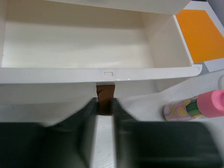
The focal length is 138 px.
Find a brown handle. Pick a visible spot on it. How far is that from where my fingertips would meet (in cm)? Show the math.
Where the fingertips would meet: at (104, 100), depth ≈ 14.9 cm
Brown handle: at (105, 99), depth ≈ 13.9 cm
Ahead = object depth − fingertip depth = 13.9 − 14.9 = -1.0 cm
Right of the fingertips ≈ 0.1 cm
Down from the fingertips ≈ -0.2 cm
Straight-line distance = √(ahead² + right² + down²) = √((-1.0)² + 0.1² + (-0.2)²) = 1.0 cm
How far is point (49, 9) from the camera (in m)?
0.20
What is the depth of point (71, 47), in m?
0.20
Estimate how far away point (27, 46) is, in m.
0.18
